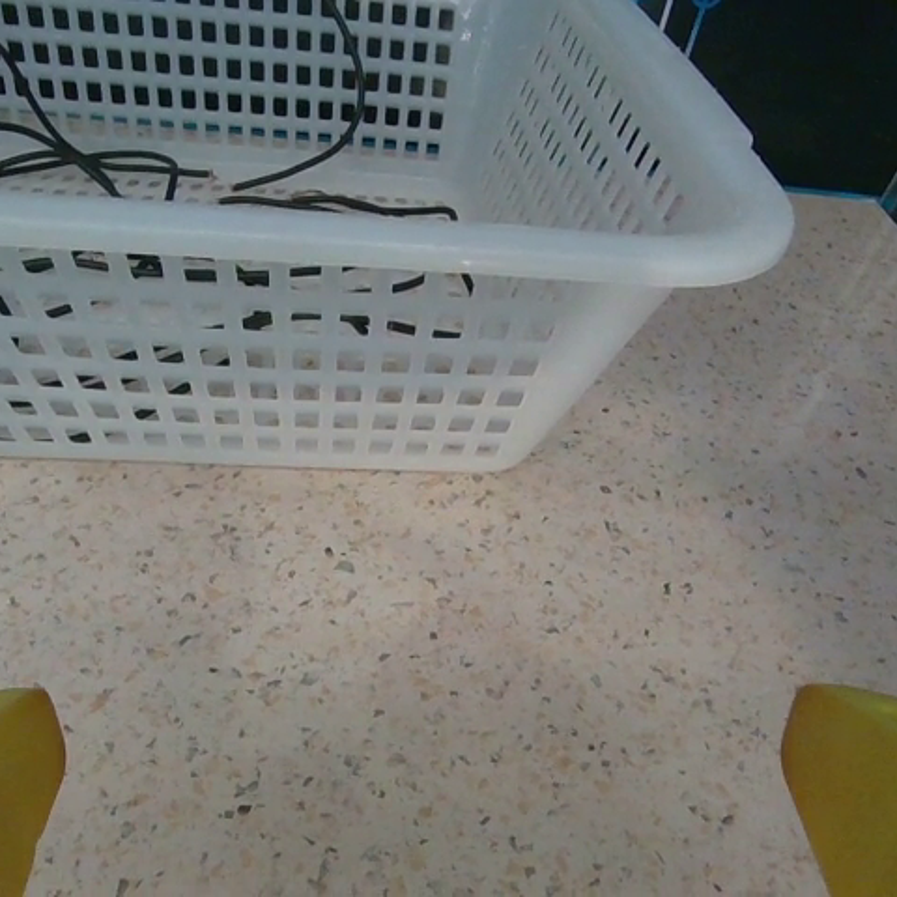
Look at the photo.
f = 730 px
From fingertips to the white basket near (604, 182), what's the distance in cm? Round it. Format: JSON
=> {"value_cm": 19}
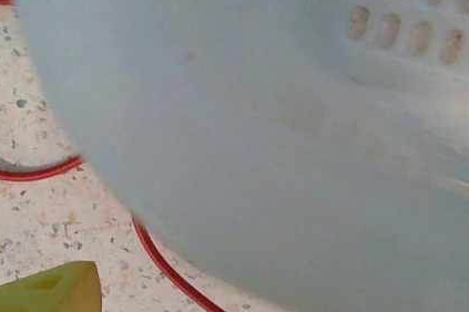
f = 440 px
From fingertips to the white slotted plastic basket near (298, 49), what's the distance in cm? Round it. Format: JSON
=> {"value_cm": 8}
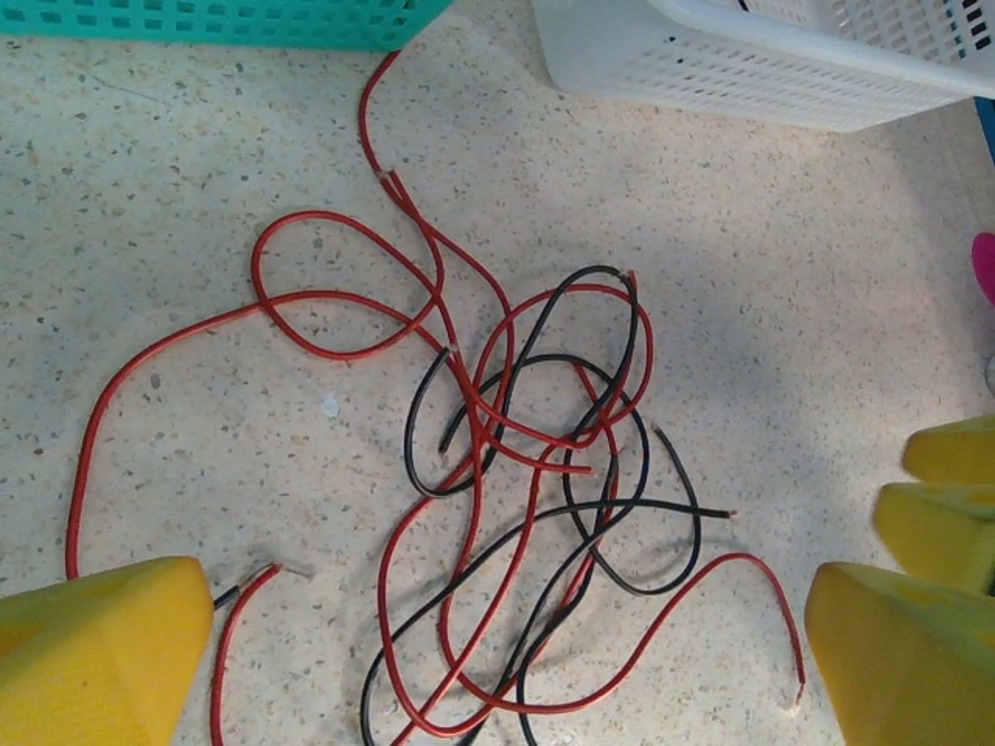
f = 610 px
From fingertips to the white basket near (844, 66), what's the distance in cm? Round it. Format: JSON
=> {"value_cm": 32}
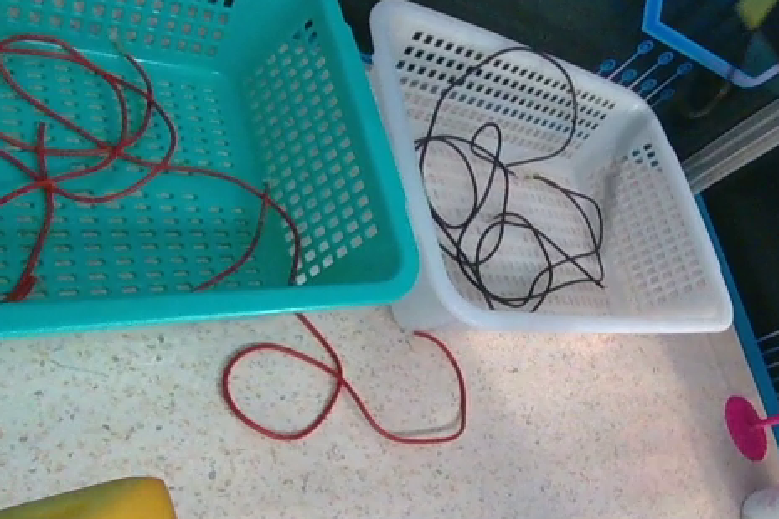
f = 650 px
From fingertips to the teal basket near (230, 19), what's the distance in cm? Round it. Format: JSON
=> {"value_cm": 45}
